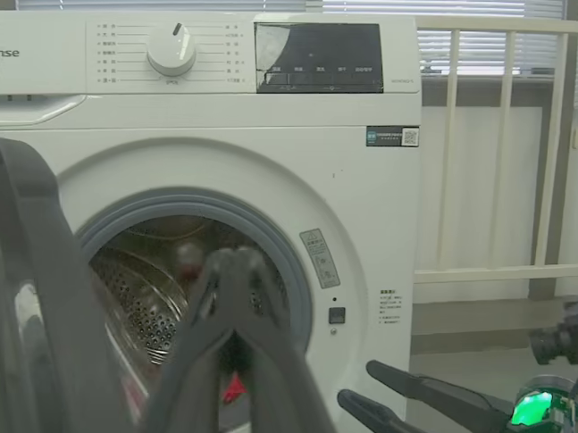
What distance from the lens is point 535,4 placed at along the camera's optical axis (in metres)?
1.410

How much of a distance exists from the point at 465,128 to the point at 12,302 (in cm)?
152.3

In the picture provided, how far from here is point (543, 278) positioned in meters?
1.594

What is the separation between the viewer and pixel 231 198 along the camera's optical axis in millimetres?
517

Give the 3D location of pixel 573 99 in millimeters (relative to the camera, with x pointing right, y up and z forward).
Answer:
(917, 380, 1482)

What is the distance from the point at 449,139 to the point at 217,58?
1137 mm

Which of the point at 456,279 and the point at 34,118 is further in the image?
the point at 456,279

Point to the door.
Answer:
(19,308)

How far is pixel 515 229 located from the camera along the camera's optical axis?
1590 millimetres

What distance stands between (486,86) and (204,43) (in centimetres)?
125.2

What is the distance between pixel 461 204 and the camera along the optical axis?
152.2cm

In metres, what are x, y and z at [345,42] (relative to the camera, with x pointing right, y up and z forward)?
(0.065, 0.202, 0.504)

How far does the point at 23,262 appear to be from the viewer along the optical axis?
152 millimetres

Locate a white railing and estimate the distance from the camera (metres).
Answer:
[554,145], 1.506 metres

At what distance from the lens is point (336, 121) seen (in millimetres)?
511

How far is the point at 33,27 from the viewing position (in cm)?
41.2

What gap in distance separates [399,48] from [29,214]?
1.531 ft

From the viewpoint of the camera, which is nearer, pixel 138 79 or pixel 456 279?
pixel 138 79

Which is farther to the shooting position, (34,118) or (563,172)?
(563,172)
